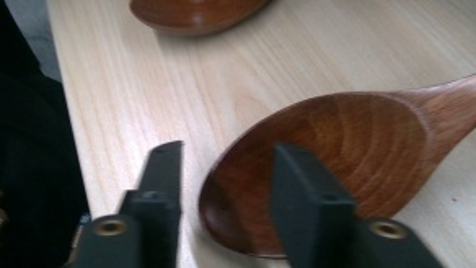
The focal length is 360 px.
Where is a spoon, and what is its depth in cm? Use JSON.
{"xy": [380, 136], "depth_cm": 8.6}
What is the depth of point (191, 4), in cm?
15.0
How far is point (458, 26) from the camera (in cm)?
12.6
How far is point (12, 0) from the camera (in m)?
1.22
